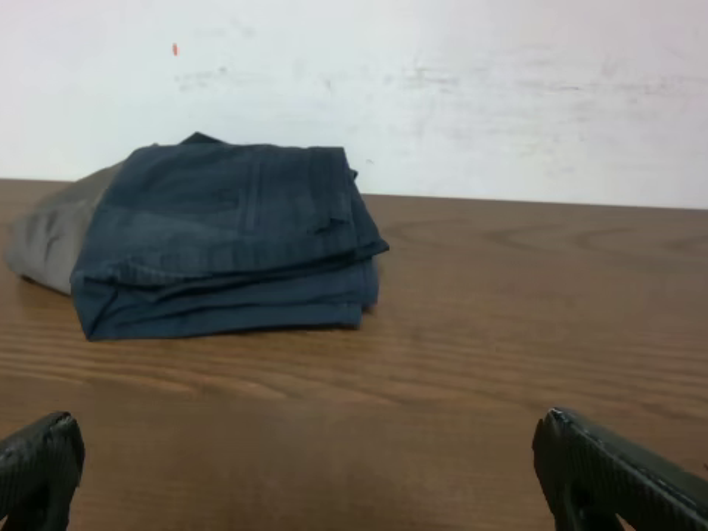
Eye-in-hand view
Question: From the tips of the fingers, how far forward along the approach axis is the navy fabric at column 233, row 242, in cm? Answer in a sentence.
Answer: Depth-wise, along the approach, the navy fabric at column 233, row 242 lies in front of the fingers by 28.5 cm.

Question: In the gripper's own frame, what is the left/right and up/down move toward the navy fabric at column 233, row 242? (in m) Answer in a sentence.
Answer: To center the navy fabric at column 233, row 242 on the tool axis, the gripper moves 0.062 m left and 0.080 m down.

